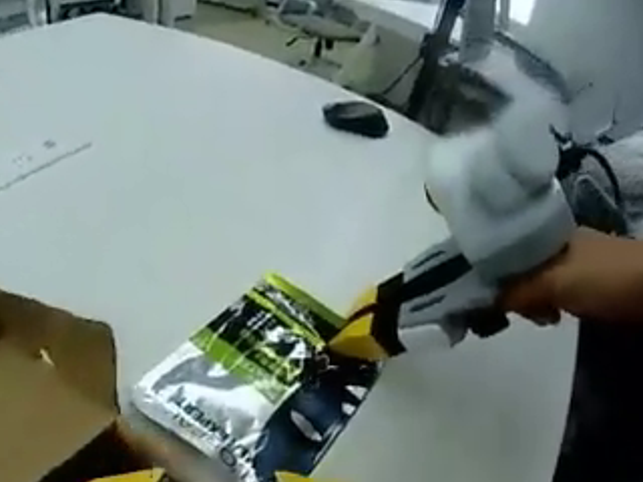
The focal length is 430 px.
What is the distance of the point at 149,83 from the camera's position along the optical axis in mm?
577

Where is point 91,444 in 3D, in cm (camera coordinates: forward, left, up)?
(13.2, 8.6, -8.0)

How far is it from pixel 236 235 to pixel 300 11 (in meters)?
2.597

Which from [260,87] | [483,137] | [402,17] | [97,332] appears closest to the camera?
[97,332]

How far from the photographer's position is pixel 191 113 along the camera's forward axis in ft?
1.721

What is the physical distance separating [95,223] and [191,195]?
0.325ft

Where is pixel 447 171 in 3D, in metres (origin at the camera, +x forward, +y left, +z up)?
(0.210, -0.066, 0.036)

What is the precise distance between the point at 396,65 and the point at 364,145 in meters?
1.699

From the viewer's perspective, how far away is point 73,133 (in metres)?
0.433

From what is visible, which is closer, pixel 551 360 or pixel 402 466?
pixel 402 466

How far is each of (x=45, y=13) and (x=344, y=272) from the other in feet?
9.509

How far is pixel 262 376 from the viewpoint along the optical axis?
0.273 m

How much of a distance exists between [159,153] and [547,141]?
38.9cm

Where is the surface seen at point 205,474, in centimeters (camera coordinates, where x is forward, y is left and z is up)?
(21.2, 6.2, -13.6)

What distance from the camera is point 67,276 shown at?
286 millimetres

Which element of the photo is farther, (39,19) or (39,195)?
(39,19)

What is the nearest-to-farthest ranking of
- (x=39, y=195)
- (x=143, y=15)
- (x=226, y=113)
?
(x=39, y=195)
(x=226, y=113)
(x=143, y=15)

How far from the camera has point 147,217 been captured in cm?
35.7

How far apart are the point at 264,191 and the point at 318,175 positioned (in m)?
0.080

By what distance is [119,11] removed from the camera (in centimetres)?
268.1

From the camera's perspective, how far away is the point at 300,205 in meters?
0.428

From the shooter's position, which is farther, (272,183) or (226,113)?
(226,113)

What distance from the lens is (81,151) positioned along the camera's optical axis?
410 mm
